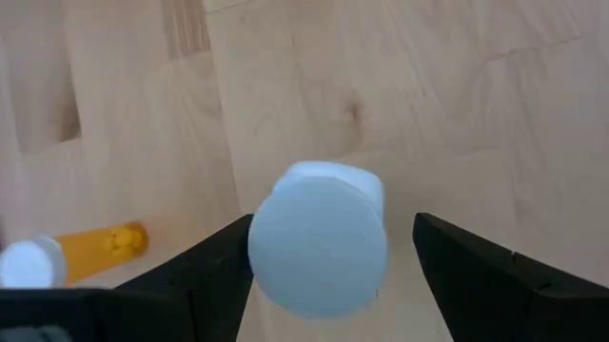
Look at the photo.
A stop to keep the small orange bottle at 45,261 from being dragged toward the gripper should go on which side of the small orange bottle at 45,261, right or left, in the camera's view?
Right
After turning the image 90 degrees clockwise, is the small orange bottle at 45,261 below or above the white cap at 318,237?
Above
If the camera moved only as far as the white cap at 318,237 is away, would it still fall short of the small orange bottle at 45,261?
Yes
